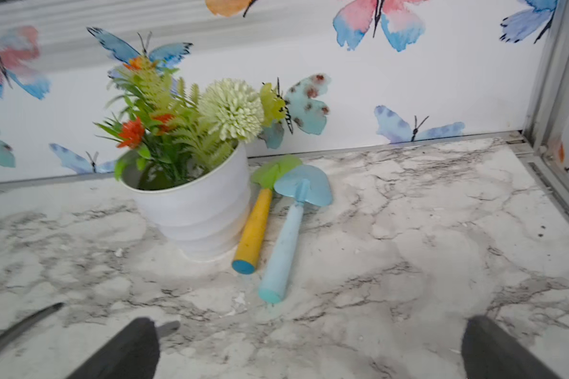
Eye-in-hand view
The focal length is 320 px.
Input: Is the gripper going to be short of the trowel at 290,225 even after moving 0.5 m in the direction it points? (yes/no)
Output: No
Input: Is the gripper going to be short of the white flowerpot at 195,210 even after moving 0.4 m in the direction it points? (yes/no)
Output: No
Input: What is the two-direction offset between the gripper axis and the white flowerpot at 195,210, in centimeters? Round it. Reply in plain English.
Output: To line the gripper up with the white flowerpot at 195,210 in its own frame, it should move 11 cm to the left and 9 cm down.
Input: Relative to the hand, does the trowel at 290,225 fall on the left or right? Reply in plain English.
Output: To line up with the trowel at 290,225, the gripper must shift left.
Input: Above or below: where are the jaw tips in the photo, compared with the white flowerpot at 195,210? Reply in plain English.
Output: In the photo, the jaw tips are below the white flowerpot at 195,210.
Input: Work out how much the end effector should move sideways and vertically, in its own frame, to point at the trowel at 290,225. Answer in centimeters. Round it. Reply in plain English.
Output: The sideways and vertical offset from the gripper's axis to the trowel at 290,225 is 2 cm to the left and 13 cm down.
